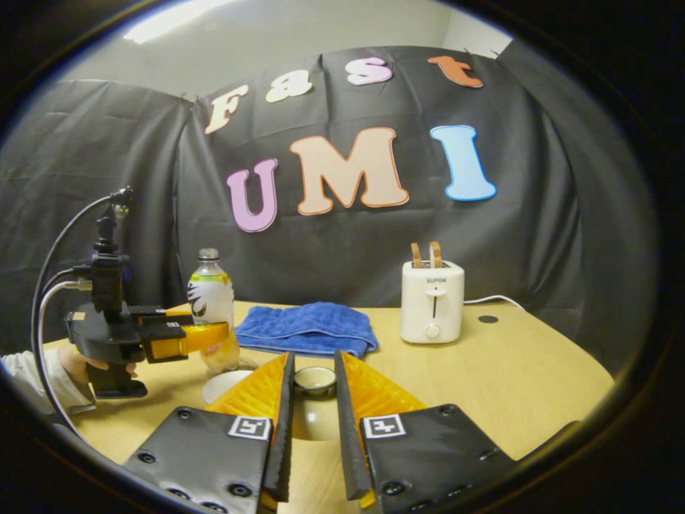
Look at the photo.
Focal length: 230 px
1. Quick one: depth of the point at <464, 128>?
591 mm
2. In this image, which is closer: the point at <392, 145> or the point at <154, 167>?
the point at <392, 145>
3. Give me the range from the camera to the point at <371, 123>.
710 mm
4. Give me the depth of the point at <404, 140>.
679 mm
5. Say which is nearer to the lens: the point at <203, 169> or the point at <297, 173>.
the point at <297, 173>
